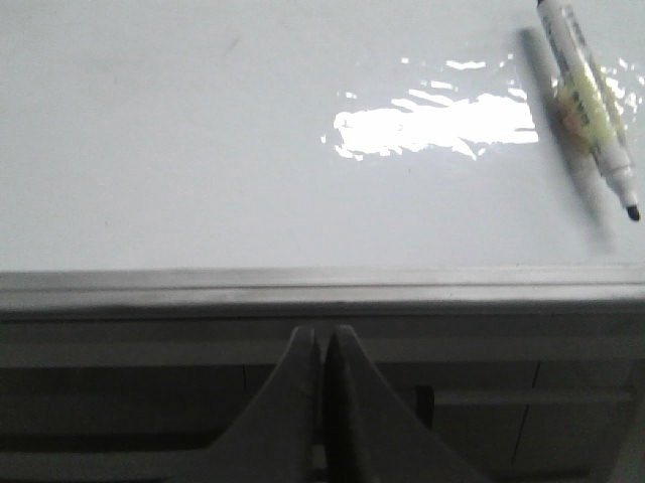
What's the z-distance of the surface at x=24, y=185 from the camera? 266 millimeters
depth of the surface at x=71, y=74 281 millimeters
Depth estimate for the surface at x=295, y=23, please. 289 millimeters
What depth does the camera see the surface at x=408, y=253 at? 257 millimeters
What distance is there between the surface at x=71, y=74 and the surface at x=24, y=185? 67 millimeters
